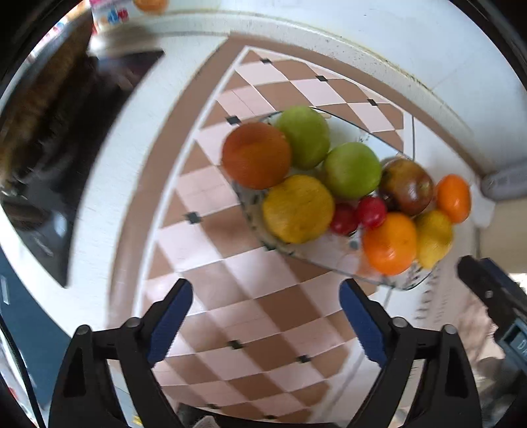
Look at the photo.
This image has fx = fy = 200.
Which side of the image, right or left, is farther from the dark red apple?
Left
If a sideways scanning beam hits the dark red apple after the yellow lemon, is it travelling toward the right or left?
Right
